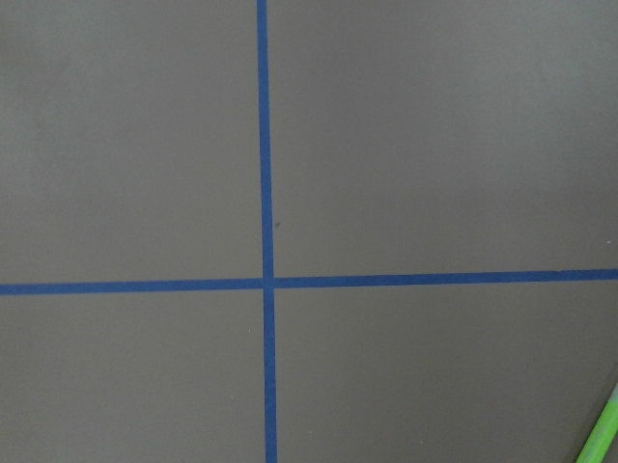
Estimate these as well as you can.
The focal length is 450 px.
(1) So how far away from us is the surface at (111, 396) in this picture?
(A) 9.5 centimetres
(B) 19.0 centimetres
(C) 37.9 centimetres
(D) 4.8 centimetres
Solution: C
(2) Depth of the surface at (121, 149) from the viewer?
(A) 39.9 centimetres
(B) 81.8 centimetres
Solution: A
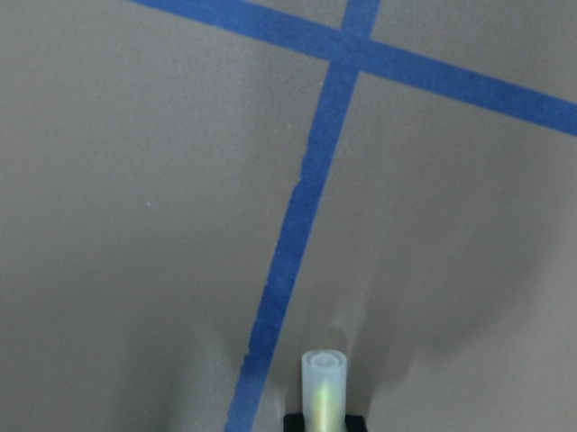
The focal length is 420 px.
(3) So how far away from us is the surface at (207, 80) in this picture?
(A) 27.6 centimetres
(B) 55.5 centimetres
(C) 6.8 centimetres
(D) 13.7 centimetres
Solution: D
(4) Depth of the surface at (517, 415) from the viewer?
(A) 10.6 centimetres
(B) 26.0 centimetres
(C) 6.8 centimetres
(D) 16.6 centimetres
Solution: D
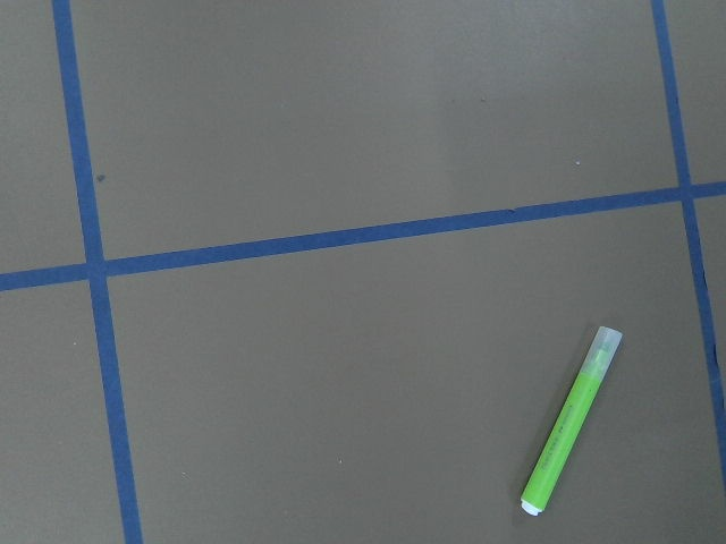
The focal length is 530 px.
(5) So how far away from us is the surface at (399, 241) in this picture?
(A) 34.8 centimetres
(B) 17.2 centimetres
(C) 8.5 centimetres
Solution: A
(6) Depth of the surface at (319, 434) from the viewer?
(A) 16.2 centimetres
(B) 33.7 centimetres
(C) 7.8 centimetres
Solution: B
